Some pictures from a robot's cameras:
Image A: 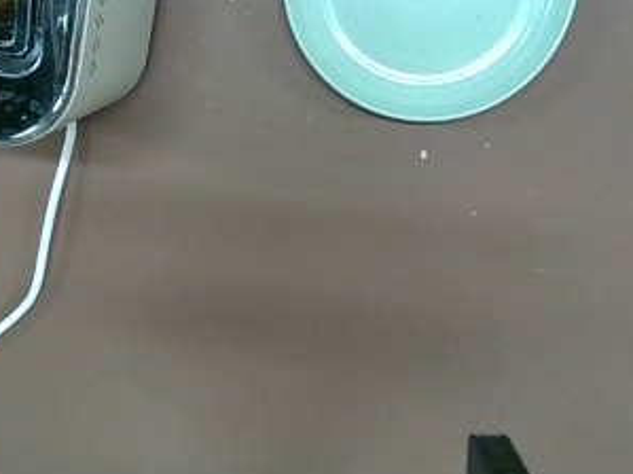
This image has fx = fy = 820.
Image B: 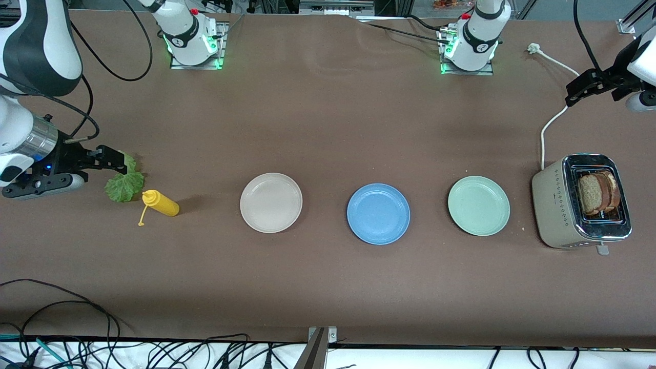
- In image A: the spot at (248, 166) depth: 61 centimetres
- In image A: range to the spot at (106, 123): 60 centimetres
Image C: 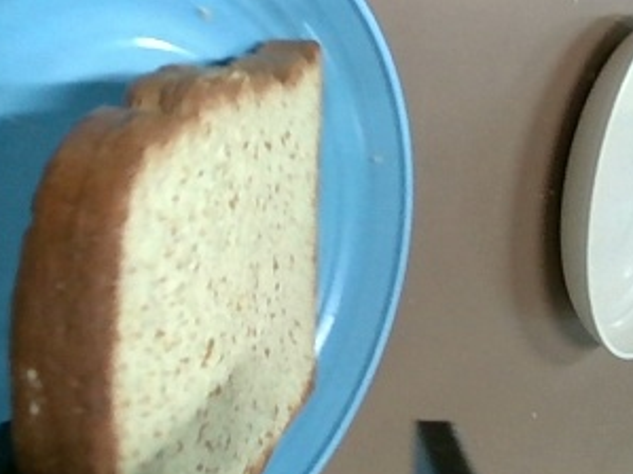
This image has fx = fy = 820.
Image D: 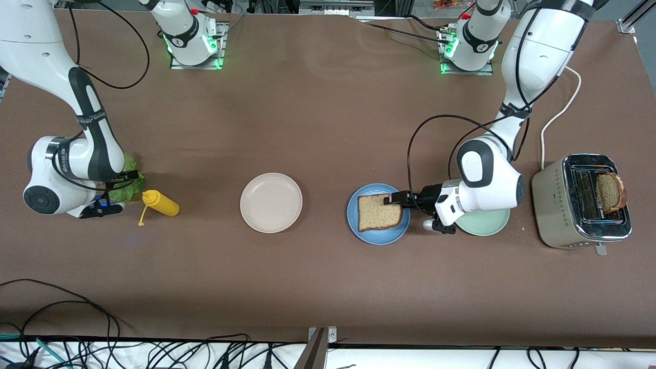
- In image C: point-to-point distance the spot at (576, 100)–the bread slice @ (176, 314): 33 centimetres
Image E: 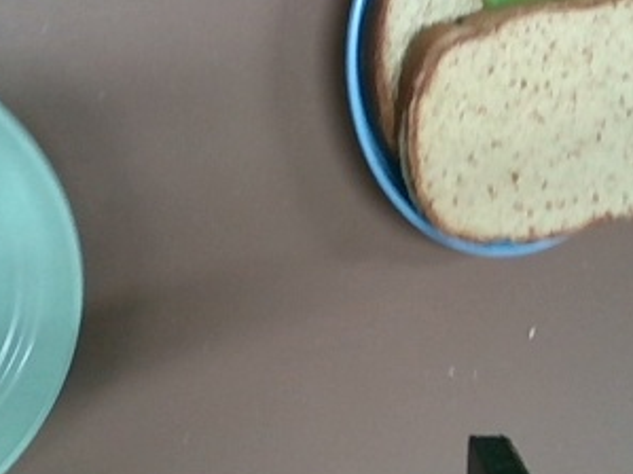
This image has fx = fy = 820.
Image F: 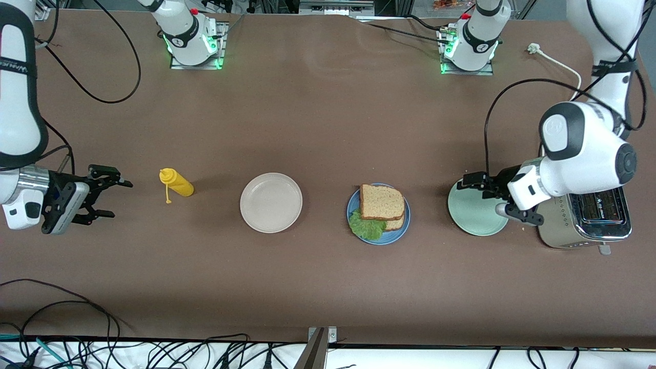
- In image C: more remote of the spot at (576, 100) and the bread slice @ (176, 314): the spot at (576, 100)
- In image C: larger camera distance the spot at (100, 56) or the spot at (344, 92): the spot at (344, 92)
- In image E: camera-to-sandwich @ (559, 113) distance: 37 centimetres
